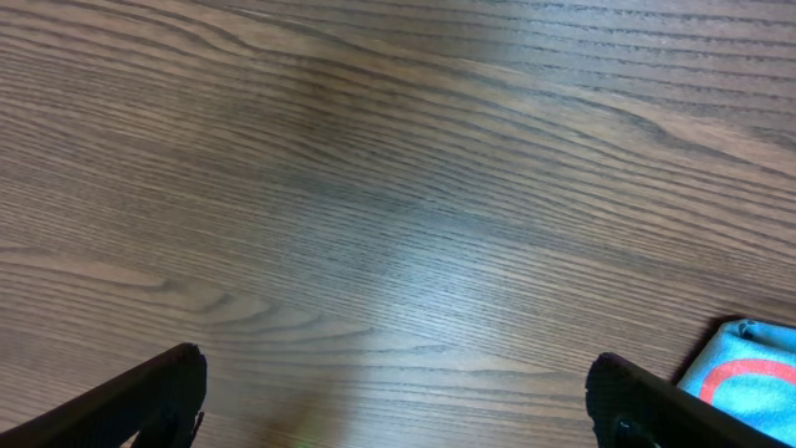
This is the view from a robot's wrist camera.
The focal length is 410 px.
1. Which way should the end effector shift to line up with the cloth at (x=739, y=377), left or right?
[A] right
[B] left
[A]
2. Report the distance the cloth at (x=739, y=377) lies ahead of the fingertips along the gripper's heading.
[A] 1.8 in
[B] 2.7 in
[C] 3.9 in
[C]
